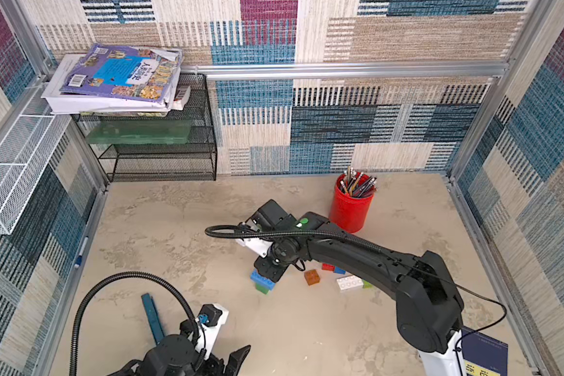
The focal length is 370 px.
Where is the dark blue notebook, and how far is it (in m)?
(485, 360), 0.847 m
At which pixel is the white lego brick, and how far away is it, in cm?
(349, 282), 96.2 cm
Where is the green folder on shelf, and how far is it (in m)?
(96, 131), 1.009 m
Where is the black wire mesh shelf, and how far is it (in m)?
(176, 143), 0.961 m
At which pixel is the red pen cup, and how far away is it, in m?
(352, 194), 1.046 m
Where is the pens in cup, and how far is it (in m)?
(357, 184), 1.038 m
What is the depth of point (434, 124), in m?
1.132
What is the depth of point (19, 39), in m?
0.866
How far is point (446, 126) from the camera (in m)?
1.141
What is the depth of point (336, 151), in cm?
121.7
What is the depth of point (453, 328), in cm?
56.4
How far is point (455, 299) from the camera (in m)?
0.558
